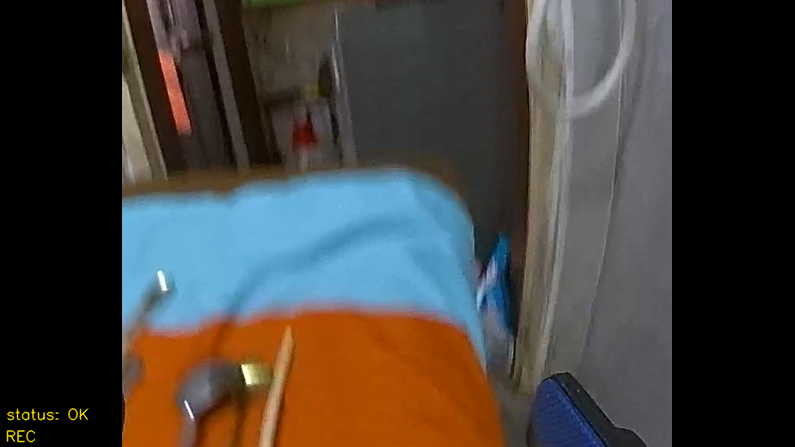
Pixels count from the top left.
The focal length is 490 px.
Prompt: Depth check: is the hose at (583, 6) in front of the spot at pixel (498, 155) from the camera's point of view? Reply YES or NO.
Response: YES

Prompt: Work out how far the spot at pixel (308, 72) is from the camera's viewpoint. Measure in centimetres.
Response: 192.6

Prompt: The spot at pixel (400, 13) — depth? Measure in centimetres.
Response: 101.9

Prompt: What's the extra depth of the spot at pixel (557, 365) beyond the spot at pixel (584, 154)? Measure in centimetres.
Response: 25.8

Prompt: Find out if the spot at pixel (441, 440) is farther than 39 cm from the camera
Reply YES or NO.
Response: NO

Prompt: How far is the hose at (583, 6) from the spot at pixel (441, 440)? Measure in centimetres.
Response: 69.9

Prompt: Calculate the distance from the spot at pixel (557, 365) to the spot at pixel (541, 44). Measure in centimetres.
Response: 70.8

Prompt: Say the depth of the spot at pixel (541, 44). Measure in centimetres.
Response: 72.5

